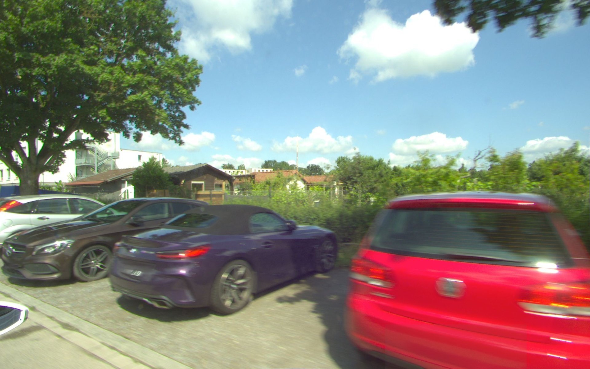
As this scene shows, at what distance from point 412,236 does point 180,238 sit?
2.78 meters

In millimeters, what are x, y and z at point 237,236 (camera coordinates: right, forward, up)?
(-776, 4040, -596)

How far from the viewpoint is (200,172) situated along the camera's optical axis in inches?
707

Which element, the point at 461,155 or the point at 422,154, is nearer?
the point at 461,155

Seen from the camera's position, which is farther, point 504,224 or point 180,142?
point 180,142

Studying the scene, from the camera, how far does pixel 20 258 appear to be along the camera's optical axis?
4.80 m

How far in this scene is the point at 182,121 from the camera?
1216 centimetres

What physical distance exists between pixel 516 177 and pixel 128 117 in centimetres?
1351

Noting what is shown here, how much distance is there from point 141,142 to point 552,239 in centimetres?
1371

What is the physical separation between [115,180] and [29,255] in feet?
57.6

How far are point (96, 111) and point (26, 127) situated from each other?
1.75 meters

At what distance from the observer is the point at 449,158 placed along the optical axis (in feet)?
34.5

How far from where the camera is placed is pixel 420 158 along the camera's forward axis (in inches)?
457

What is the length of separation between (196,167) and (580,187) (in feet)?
57.4

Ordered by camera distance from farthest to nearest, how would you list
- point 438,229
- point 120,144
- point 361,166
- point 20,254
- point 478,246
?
point 120,144, point 361,166, point 20,254, point 478,246, point 438,229

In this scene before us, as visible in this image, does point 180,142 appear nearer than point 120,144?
Yes

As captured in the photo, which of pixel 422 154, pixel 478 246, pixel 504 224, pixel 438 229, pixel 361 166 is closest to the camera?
pixel 504 224

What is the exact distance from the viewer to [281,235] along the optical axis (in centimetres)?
473

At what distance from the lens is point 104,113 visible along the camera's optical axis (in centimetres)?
863

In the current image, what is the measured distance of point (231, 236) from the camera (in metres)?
3.99

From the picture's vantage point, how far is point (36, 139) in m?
9.67

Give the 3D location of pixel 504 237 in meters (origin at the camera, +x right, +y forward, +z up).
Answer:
(1.92, 2.78, -0.42)

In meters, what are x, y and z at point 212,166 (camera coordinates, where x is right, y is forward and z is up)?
(-5.04, 18.39, 1.39)
